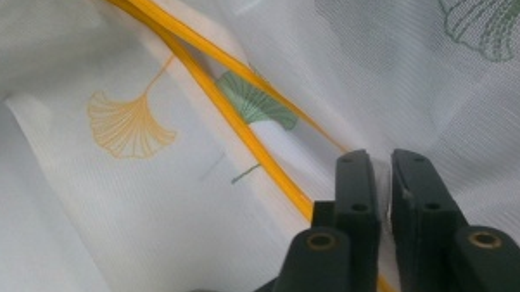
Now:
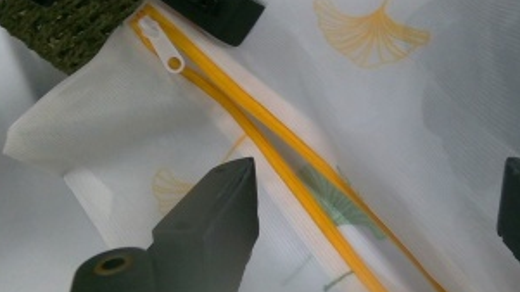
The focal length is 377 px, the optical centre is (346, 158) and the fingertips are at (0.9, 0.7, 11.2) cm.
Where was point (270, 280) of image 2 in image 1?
[188, 178]
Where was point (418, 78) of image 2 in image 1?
out of view
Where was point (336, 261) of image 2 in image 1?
[245, 157]
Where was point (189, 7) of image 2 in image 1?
out of view
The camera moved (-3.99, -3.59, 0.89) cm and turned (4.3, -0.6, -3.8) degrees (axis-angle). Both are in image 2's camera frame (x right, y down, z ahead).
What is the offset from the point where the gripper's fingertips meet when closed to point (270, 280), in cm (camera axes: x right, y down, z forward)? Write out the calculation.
In image 1: (188, 178)
Lens distortion: small
Without the rotation = (188, 178) rotated by (-4.3, 0.6, 3.8) degrees = (190, 196)
Disparity in y = 196 - 280 = -84 px
Pixels from centre = 196 - 158 = 38 px
Depth = (focal length * move down - pixels from centre * move ahead) / disparity = (377 * (-3.59) - 38 * 0.89) / (-84) = (-1353.43 - 33.82) / (-84) = -1387.25 / (-84) = 16.5 cm
Right of the camera = (x - centre x) * depth / focal length = (270 - 346) * 16.5 / 377 = -3.3 cm
Down from the camera = (y - centre y) * depth / focal length = (280 - 158) * 16.5 / 377 = 5.3 cm
Offset = (right, down, depth) - fingertips = (-3.3, 5.3, 16.5) - (0.9, 0.7, 11.2) = (-4.2, 4.6, 5.3) cm
Between the fingers? no
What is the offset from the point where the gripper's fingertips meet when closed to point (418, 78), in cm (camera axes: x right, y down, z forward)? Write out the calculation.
In image 1: out of view, so can't triangulate
Depth: about 15.5 cm
Right of the camera = (x - centre x) * depth / focal length = (418 - 346) * 15.5 / 377 = 3.0 cm
Down from the camera = (y - centre y) * depth / focal length = (78 - 158) * 15.5 / 377 = -3.3 cm
Offset = (right, down, depth) - fingertips = (3.0, -3.3, 15.5) - (0.9, 0.7, 11.2) = (2.1, -4.0, 4.3) cm
Between the fingers? no
